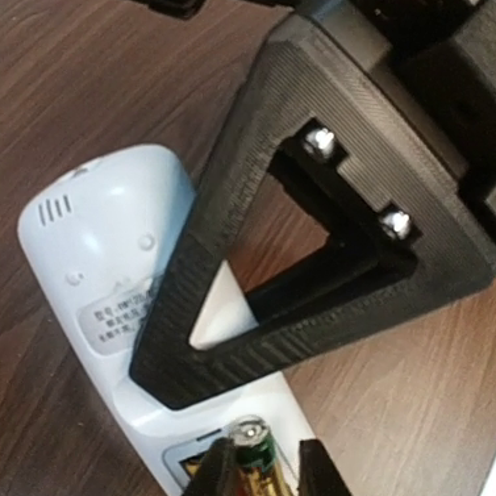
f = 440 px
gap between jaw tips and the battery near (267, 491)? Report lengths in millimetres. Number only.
14
